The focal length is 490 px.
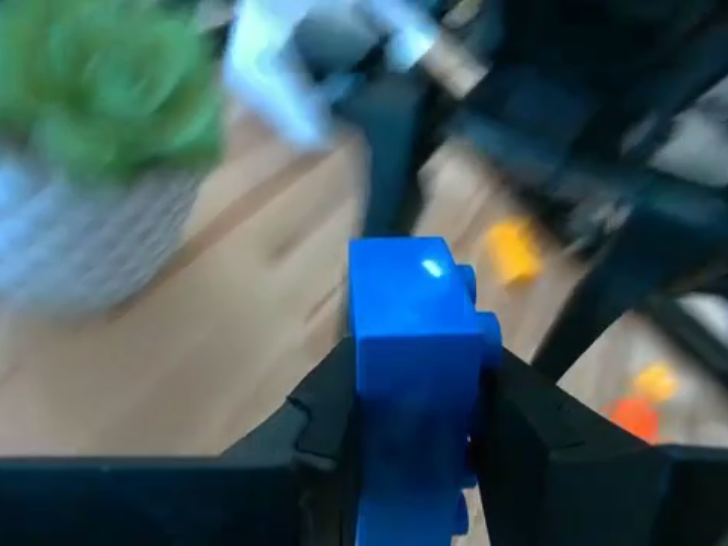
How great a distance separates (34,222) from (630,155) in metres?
0.24

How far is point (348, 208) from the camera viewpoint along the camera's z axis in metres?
0.45

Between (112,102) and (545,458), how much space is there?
0.644ft

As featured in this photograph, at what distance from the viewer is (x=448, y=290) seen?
0.09 meters

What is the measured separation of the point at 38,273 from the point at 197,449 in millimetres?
127

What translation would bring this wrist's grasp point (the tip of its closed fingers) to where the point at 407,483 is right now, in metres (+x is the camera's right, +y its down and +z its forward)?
(-0.004, 0.018, -0.021)

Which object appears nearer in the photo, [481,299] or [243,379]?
[243,379]

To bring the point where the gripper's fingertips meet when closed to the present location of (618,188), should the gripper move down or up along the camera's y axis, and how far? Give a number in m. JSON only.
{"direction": "up", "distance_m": 0.048}

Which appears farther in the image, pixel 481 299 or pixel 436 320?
pixel 481 299

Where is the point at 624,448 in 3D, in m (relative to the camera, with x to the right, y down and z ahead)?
(0.033, 0.022, 0.061)

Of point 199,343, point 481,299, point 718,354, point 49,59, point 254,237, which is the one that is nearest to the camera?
point 49,59

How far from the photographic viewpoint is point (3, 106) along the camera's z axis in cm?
17.5

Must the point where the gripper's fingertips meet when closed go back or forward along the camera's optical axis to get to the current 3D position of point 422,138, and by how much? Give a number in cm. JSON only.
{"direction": "forward", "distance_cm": 6.6}

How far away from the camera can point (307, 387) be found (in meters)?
0.08

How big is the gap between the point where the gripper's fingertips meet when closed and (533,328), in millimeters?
418

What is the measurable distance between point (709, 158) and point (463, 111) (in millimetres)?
81

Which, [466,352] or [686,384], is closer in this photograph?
[466,352]

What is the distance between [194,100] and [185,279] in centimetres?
15.4

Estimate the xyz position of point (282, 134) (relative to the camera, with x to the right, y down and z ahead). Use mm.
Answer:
(-75, -129, 459)

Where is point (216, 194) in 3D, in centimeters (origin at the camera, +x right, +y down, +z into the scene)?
(-11.5, -6.1, 38.4)

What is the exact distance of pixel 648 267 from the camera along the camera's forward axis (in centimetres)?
17.1

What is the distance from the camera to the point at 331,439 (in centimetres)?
6.4

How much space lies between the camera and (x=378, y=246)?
0.333 ft

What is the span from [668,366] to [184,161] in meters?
0.61

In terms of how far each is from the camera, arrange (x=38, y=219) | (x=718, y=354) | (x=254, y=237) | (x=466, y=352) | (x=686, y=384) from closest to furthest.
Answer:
(x=466, y=352)
(x=38, y=219)
(x=254, y=237)
(x=686, y=384)
(x=718, y=354)

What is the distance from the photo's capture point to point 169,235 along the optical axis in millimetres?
273

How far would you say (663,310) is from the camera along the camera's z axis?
0.62 metres
